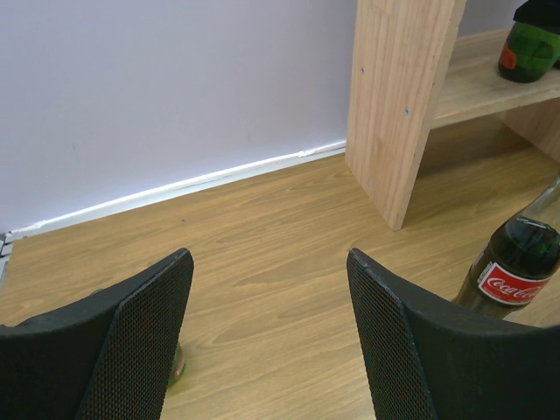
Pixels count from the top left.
| TCP to the bottle at (518,262) along tool axis | 86 mm |
| required lateral move for the bottle at (518,262) | right |
